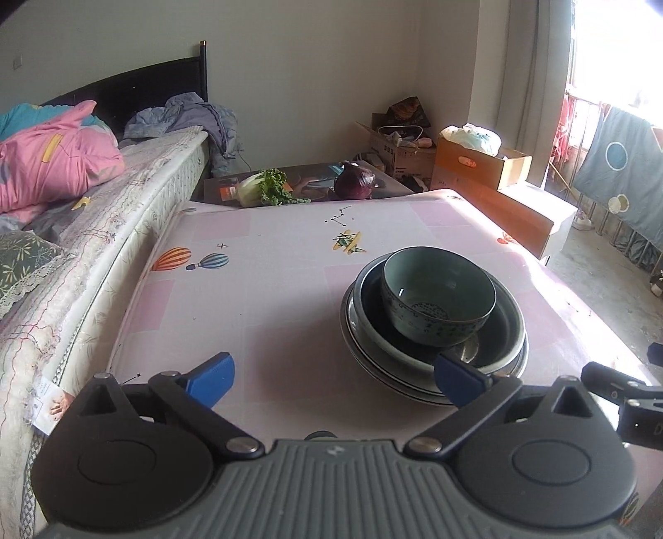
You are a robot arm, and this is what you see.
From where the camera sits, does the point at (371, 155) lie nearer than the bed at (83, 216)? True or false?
False.
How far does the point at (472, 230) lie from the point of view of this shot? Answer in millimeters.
Roughly 525 millimeters.
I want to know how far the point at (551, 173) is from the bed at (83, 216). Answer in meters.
Roughly 2.950 meters.
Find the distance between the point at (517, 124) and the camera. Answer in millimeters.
Roughly 1270 millimeters.
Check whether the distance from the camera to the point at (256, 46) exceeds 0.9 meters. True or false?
True.
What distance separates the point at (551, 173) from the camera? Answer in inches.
Roughly 80.3 inches.
